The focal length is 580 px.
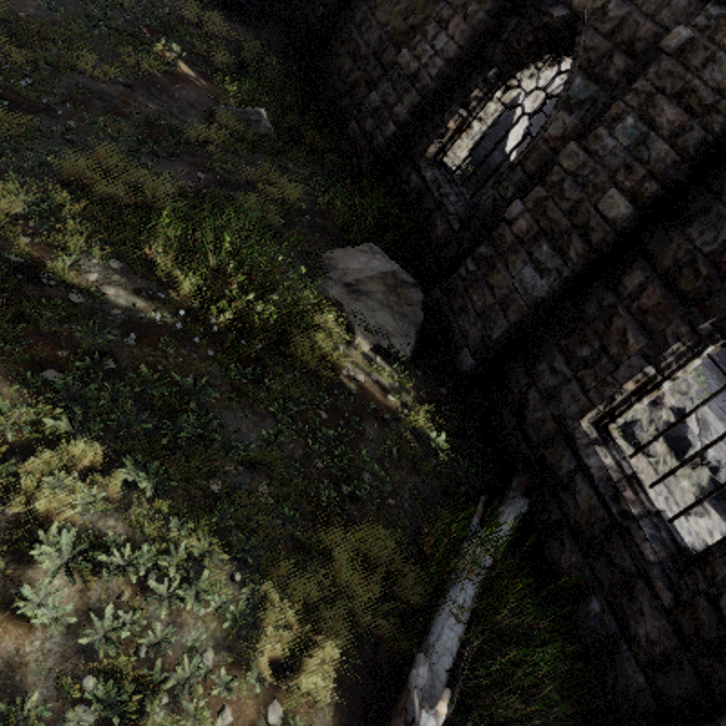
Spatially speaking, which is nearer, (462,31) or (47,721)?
(47,721)

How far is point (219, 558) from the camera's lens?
170 inches

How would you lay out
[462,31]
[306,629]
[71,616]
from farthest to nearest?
1. [462,31]
2. [306,629]
3. [71,616]

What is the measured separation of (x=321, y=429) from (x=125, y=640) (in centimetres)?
234

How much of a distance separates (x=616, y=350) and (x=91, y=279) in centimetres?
522

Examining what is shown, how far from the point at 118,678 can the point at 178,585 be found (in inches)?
22.9

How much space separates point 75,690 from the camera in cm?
345

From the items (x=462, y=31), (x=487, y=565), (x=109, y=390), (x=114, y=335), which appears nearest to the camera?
(x=109, y=390)

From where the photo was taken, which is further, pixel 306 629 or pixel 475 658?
pixel 475 658

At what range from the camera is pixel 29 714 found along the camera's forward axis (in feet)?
10.7

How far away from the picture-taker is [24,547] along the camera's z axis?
369cm

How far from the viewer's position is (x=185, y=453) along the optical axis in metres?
4.69

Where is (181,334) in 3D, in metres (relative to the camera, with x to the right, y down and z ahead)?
(-1.60, -0.30, 5.47)

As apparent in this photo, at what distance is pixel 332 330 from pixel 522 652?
11.7 feet

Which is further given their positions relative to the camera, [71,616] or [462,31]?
[462,31]

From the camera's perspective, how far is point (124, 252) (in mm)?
5697

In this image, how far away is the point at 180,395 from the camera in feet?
16.5

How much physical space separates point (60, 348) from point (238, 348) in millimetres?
1461

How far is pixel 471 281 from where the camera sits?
295 inches

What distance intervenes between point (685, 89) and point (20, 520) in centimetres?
677

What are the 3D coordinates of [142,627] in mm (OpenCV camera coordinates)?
(-1252, 1502, 3807)

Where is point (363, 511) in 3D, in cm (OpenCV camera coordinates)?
(4, 126, 532)

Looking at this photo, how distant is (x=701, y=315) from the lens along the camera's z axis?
5425mm
